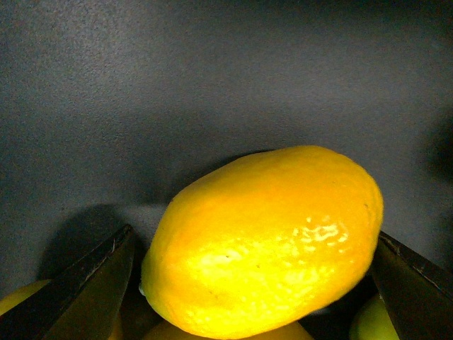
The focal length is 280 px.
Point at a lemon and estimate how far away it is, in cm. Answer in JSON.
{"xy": [262, 241], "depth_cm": 7.3}
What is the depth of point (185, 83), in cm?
10.8
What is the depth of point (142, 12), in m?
0.101
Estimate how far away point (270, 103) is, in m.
0.112
